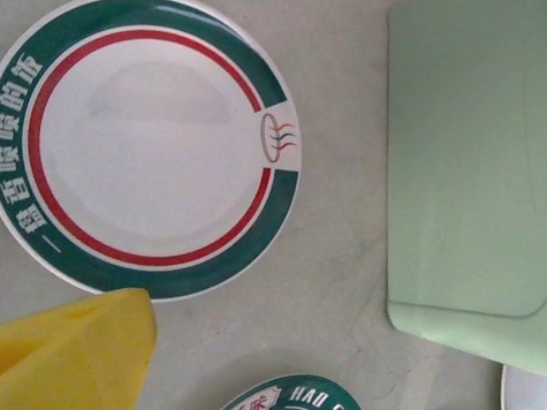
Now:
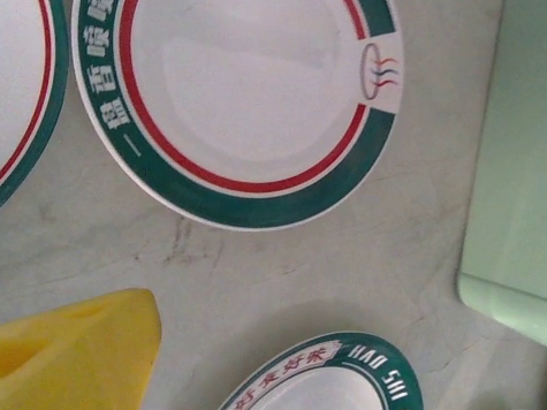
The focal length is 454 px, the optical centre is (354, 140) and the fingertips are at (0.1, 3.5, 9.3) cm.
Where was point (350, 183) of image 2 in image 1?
[266, 239]
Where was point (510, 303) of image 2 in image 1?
[437, 321]
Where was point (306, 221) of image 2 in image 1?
[230, 281]
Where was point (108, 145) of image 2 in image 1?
[28, 248]
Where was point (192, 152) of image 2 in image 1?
[111, 239]
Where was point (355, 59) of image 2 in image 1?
[254, 129]
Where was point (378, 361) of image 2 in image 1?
[320, 398]
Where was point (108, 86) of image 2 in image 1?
[22, 196]
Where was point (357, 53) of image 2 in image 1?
[256, 124]
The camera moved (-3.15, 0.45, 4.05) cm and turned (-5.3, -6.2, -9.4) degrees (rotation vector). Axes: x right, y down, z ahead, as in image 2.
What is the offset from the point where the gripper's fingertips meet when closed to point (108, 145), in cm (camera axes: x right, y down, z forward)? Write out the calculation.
In image 1: (28, 248)
Lens distortion: small, but the shift is too small to rely on once the turn is undone
Depth by eye ≈ 18.8 cm
Right of the camera = (x - centre x) × depth / focal length = (108 - 354) × 18.8 / 454 = -10.2 cm
Down from the camera = (y - centre y) × depth / focal length = (145 - 140) × 18.8 / 454 = 0.2 cm
Offset = (right, down, depth) - fingertips = (-10.2, 0.2, 18.8) - (0.1, 3.5, 9.3) = (-10.3, -3.3, 9.5) cm
If I closed now, would that point be between the fingertips? no
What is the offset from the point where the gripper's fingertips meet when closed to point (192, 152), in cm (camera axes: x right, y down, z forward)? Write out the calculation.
In image 1: (111, 239)
Lens distortion: small, but the shift is too small to rely on once the turn is undone
Depth by eye ≈ 22.6 cm
Right of the camera = (x - centre x) × depth / focal length = (192 - 354) × 22.6 / 454 = -8.1 cm
Down from the camera = (y - centre y) × depth / focal length = (152 - 140) × 22.6 / 454 = 0.6 cm
Offset = (right, down, depth) - fingertips = (-8.1, 0.6, 22.6) - (0.1, 3.5, 9.3) = (-8.2, -2.9, 13.3) cm
If I closed now, would that point be between the fingertips? no
